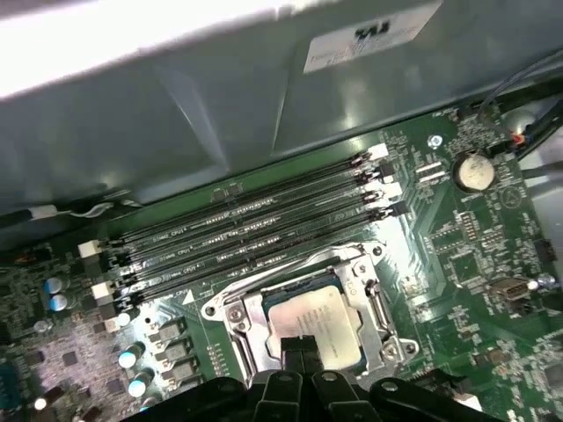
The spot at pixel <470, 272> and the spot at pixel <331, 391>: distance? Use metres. 0.131
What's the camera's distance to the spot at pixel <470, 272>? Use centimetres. 19.3
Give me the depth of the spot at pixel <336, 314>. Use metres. 0.178
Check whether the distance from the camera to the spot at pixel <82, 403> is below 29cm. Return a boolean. true
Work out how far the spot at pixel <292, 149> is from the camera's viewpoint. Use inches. 6.9
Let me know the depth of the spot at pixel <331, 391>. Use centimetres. 10.0
